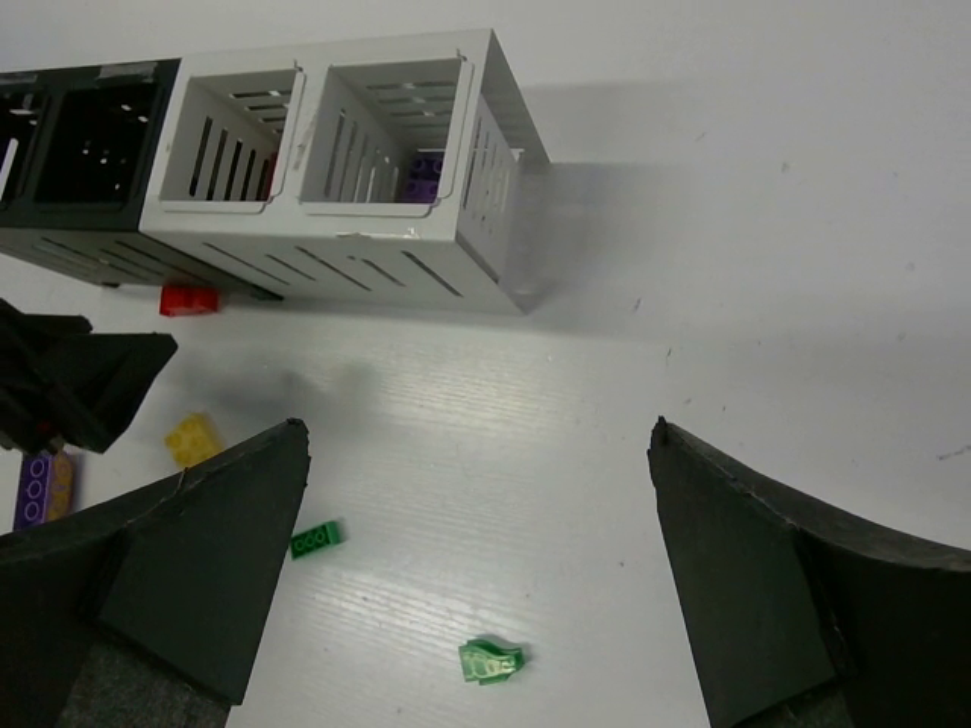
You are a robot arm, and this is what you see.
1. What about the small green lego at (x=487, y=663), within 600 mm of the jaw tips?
yes
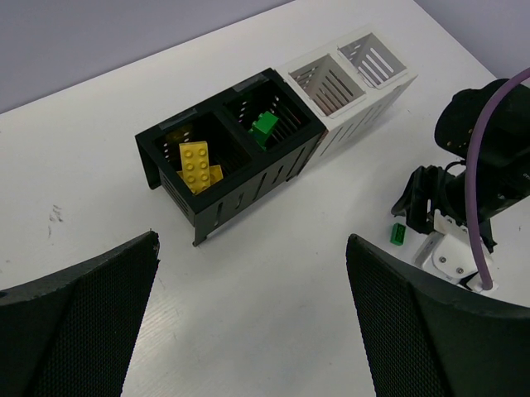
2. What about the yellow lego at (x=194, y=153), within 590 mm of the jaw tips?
yes
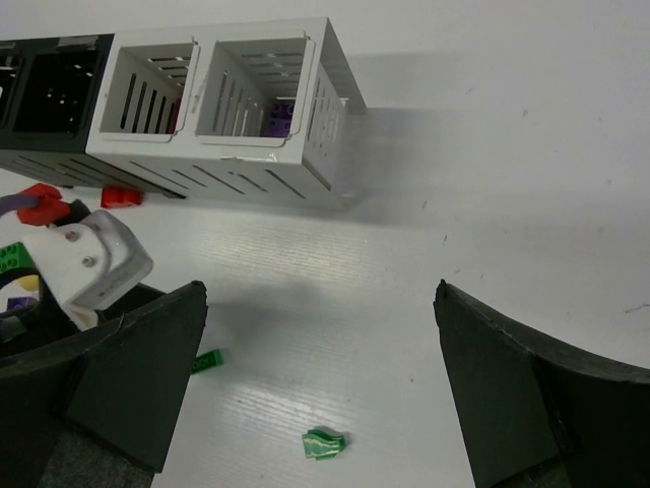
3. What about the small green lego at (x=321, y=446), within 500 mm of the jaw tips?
yes
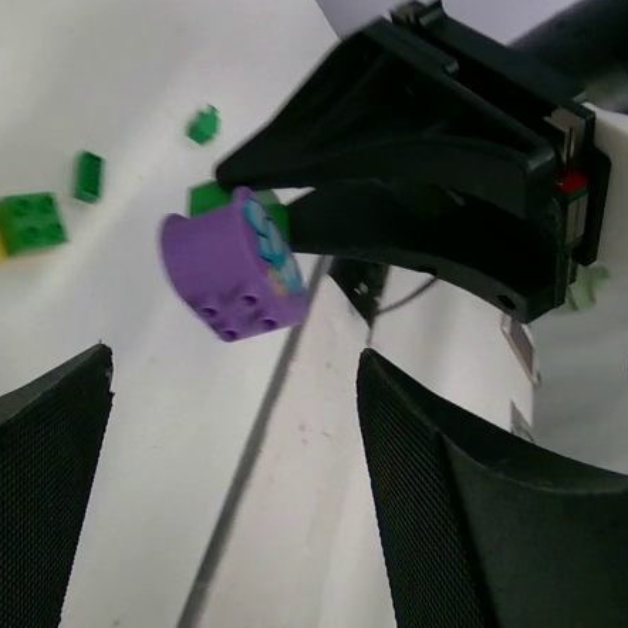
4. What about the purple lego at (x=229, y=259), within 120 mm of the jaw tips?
yes
